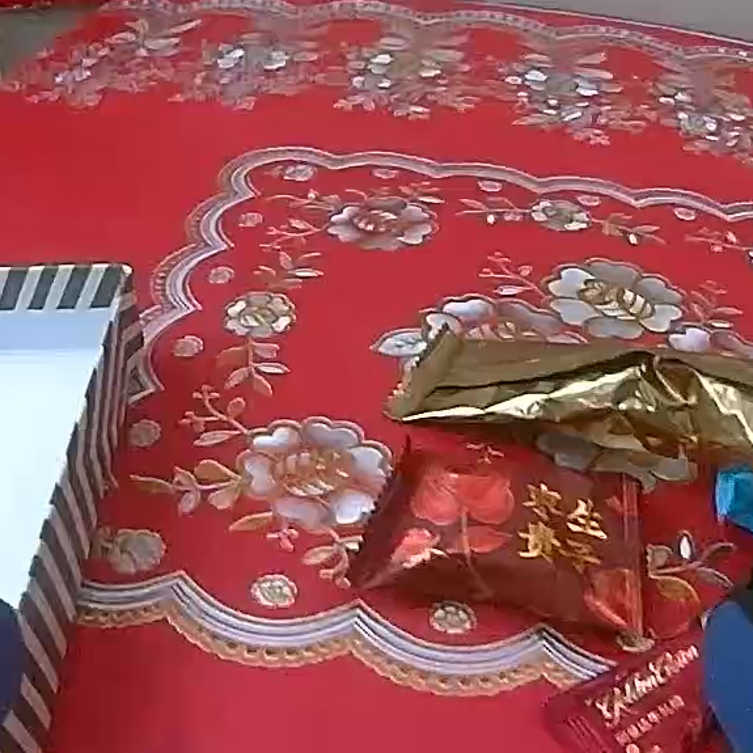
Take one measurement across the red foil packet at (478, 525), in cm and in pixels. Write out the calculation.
Physical size ≈ 7.5 cm
Edge pixels: (378, 507), (639, 554)
Apparent size = √((639 - 378)² + (554 - 507)²) = 265 px
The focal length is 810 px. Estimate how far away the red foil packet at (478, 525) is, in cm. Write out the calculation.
Depth = focal length · physical size / apparent size = 810 · 7.5 / 265 = 22.9 cm
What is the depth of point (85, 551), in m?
0.22
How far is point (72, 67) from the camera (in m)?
0.51
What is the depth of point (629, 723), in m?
0.18
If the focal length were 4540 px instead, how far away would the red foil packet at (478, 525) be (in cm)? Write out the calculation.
Depth = focal length · physical size / apparent size = 4540 · 7.5 / 265 = 128.5 cm
